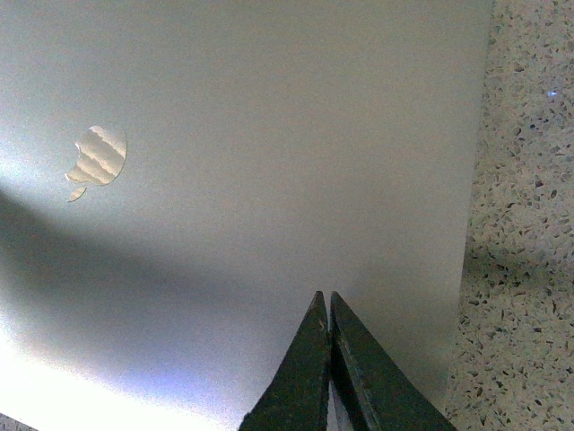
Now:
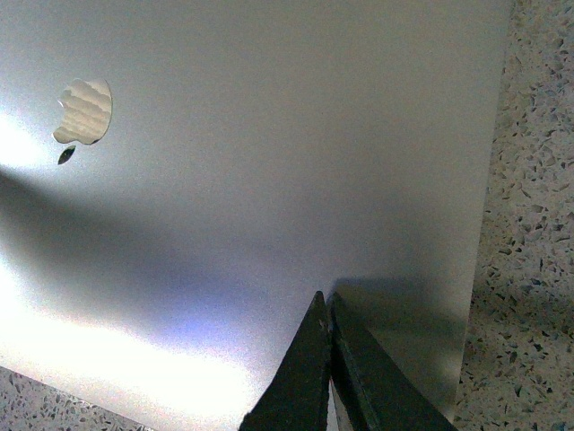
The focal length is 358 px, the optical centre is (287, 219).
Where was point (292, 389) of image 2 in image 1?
on the gripper
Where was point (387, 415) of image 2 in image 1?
on the gripper
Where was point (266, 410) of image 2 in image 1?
on the gripper
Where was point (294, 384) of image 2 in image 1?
on the gripper
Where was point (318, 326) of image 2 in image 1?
on the gripper
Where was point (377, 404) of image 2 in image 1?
on the gripper
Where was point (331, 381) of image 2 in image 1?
on the gripper
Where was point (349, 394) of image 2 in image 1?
on the gripper
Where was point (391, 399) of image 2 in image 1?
on the gripper
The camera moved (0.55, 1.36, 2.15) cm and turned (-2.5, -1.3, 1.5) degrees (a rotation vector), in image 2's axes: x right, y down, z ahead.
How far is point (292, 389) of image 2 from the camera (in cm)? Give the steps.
Match in image 1: it moves with the camera, so can't triangulate
Depth ≈ 6.4 cm
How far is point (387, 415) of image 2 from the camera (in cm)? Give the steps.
Match in image 1: it moves with the camera, so can't triangulate
Depth ≈ 6.0 cm
